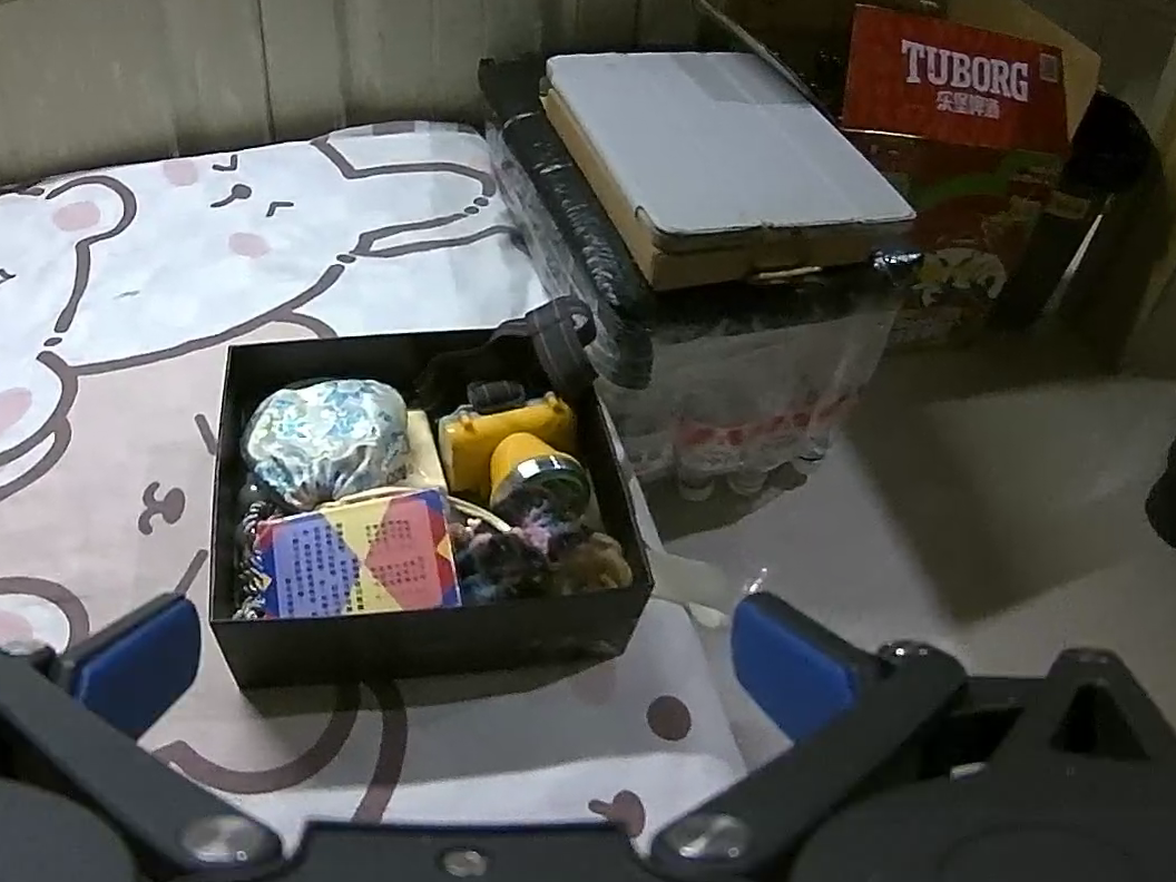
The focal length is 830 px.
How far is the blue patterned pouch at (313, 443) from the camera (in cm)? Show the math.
Physical span ~ 8.5 cm
Opposite edges: (243, 461), (407, 421)
Span in pixels = sqrt((407 - 243)**2 + (461 - 421)**2) = 169 px
Depth = focal length * physical span / span in pixels = 830 * 8.5 / 169 = 41.7 cm
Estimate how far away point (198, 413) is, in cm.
46.4
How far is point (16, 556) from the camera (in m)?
0.380
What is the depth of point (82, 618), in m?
0.362
